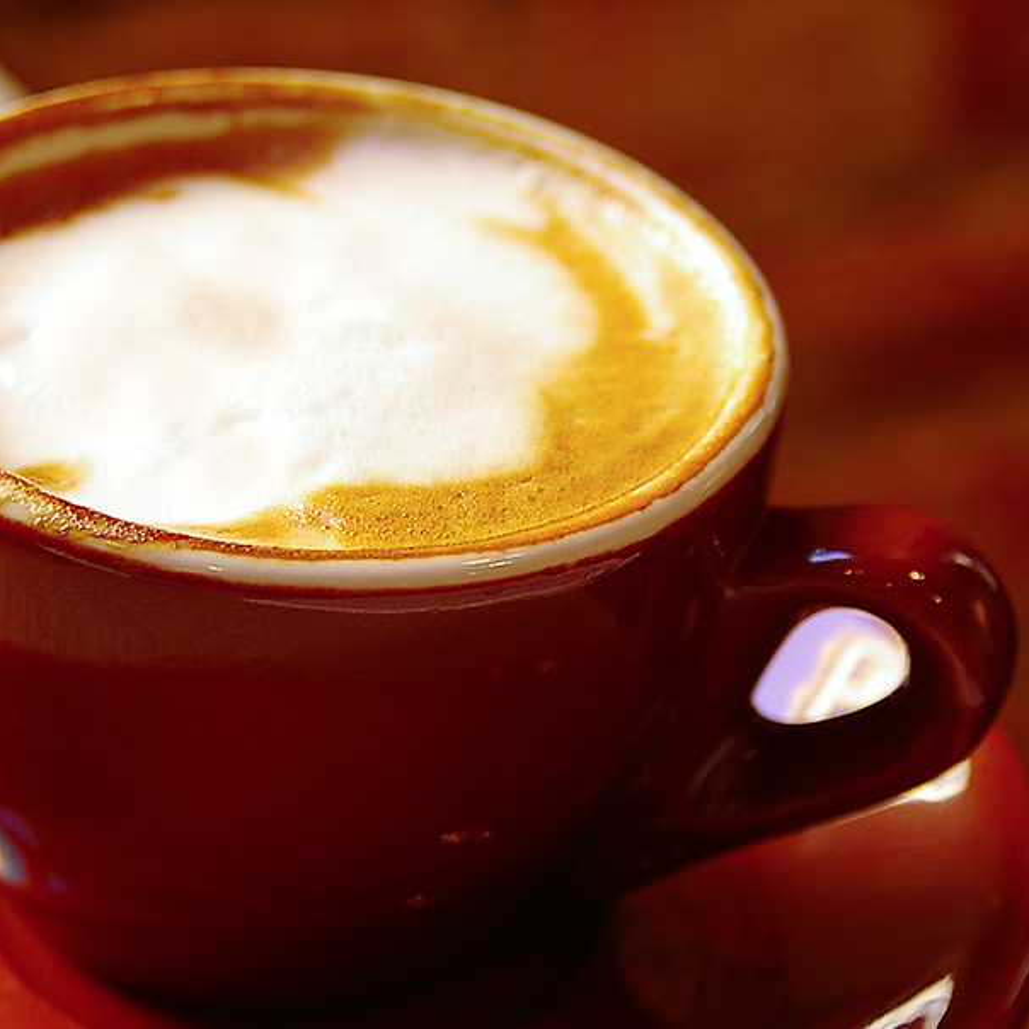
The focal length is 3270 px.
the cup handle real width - 27 millimetres
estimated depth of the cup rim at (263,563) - 284 millimetres
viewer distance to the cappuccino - 332 millimetres
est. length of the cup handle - 49 millimetres
